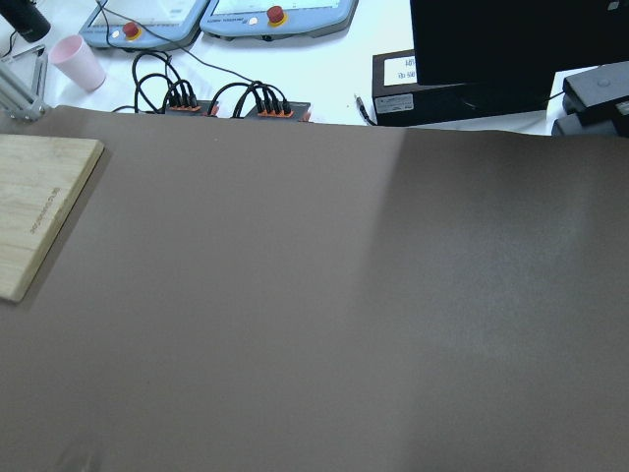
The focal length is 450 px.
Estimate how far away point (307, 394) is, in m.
0.419
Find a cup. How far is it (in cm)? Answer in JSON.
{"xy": [71, 54], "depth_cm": 89.0}
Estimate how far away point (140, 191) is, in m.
0.597
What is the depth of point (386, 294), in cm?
44.4
